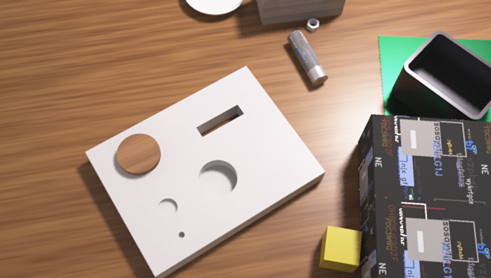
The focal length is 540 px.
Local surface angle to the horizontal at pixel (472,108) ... 0 deg
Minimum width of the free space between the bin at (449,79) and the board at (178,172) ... 12.2 centimetres
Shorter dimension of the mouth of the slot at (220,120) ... 1.3 centimetres
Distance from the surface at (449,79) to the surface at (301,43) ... 16.6 centimetres
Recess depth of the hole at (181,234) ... 0.5 centimetres
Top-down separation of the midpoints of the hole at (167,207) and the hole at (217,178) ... 5.6 centimetres
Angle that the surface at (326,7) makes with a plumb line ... 0 deg
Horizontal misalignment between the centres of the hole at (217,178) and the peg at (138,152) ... 8.1 centimetres
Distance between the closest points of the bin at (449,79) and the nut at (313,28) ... 10.8 centimetres
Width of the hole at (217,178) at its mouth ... 3.9 centimetres
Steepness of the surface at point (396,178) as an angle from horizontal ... 0 deg
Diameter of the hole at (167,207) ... 1.9 centimetres
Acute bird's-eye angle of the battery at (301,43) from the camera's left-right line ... 66 deg
